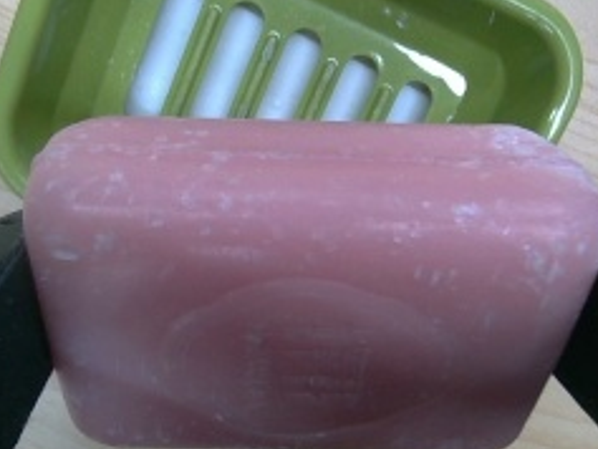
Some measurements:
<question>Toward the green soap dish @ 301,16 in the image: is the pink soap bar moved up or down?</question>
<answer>up</answer>
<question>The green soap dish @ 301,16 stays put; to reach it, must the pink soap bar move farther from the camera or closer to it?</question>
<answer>farther</answer>
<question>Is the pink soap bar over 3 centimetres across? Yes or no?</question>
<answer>yes</answer>
